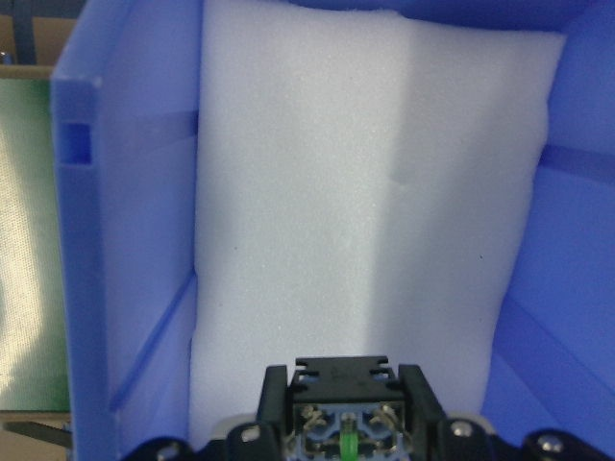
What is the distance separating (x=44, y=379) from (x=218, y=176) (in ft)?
0.407

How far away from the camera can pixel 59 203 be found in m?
0.116

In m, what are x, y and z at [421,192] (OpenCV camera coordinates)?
(0.058, -0.020, 0.232)

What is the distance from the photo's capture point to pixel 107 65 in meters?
0.112

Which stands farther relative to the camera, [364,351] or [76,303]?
[364,351]

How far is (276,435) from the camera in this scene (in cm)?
11.8

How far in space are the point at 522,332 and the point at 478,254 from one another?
0.152 feet

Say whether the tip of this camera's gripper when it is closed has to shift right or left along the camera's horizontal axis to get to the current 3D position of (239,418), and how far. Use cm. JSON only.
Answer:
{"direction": "left", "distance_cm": 3.1}

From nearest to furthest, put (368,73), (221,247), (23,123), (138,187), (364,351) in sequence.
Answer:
(138,187) → (23,123) → (368,73) → (221,247) → (364,351)

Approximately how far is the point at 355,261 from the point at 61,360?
0.149m

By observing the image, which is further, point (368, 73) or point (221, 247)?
point (221, 247)

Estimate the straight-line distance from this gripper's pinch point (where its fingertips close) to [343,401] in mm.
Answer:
26

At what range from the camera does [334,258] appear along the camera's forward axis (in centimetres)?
24.1

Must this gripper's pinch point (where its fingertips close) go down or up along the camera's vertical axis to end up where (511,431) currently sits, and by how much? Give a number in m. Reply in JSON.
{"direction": "down", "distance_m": 0.050}

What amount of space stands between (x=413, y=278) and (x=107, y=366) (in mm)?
164

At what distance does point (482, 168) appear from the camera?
0.229m

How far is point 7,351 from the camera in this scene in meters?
0.200

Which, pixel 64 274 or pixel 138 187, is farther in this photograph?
pixel 138 187

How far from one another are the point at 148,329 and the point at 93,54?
99 millimetres

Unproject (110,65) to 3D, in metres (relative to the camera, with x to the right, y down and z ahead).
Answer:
(-0.051, -0.042, 0.114)

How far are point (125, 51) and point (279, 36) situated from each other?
10.2 cm

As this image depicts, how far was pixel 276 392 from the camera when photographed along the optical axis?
0.137 metres

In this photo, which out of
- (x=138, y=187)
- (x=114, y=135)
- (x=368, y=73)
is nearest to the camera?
(x=114, y=135)

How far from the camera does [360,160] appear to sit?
8.90 inches

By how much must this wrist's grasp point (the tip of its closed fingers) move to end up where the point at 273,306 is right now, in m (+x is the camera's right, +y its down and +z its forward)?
(-0.032, -0.015, 0.087)

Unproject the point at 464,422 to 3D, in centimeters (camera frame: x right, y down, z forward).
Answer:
(3.9, 4.9, 11.3)

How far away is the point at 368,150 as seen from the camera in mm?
225
